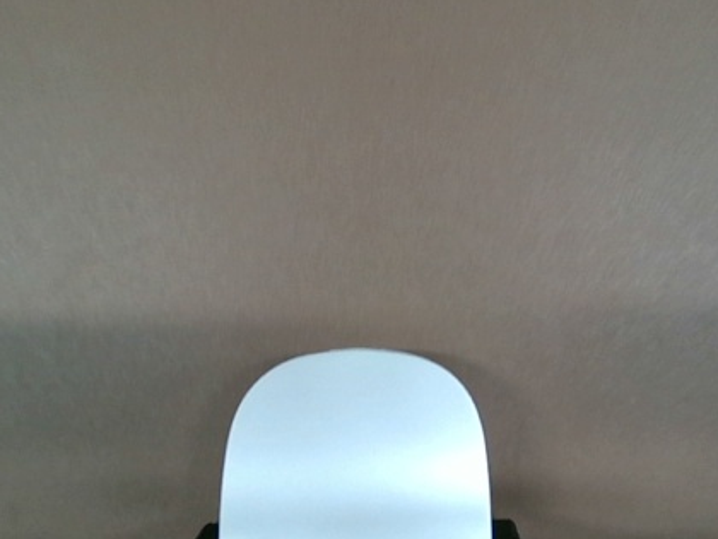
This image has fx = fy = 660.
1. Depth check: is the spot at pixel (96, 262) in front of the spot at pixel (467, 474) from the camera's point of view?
No
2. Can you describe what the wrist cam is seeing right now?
The view is mostly a plain brownish-grey surface with a faint sheen and some soft shadows. A smooth, pale rounded shape comes in from the bottom edge, with small dark bits on either side of it. Nothing else stands out.
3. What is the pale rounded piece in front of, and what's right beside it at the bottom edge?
It's in front of a brownish-grey surface, with small dark parts on either side of it.
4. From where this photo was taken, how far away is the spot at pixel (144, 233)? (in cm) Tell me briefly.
16.6cm from the camera.
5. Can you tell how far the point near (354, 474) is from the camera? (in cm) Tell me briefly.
Roughly 14.2cm.
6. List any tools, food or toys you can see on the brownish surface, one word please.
None
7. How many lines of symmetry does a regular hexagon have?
Six lines
